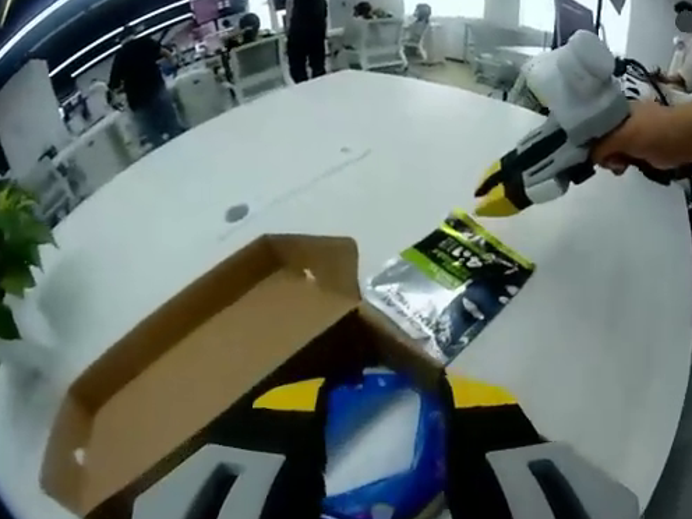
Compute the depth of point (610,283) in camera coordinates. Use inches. Close to 9.1in.
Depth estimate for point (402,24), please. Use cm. Maybe 228.0cm.
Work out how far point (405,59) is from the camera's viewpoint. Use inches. Looks like 97.4in.
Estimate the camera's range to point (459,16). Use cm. I'd estimate 326.8cm.
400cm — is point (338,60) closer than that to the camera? yes
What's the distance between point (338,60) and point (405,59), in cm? Roughly 72.1cm.
